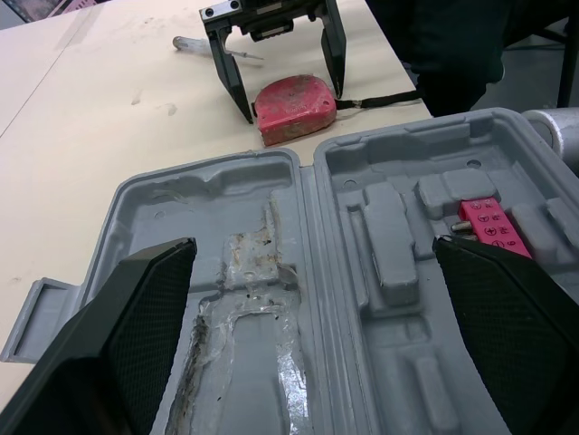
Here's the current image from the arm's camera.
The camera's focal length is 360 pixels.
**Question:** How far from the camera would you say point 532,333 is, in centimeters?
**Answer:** 6.2 cm

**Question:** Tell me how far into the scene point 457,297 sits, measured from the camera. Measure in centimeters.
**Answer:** 9.1 cm

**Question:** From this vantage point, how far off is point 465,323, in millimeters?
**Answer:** 87 mm

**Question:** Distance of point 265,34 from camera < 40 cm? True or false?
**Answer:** true

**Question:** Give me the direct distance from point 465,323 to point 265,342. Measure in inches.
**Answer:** 3.9 in

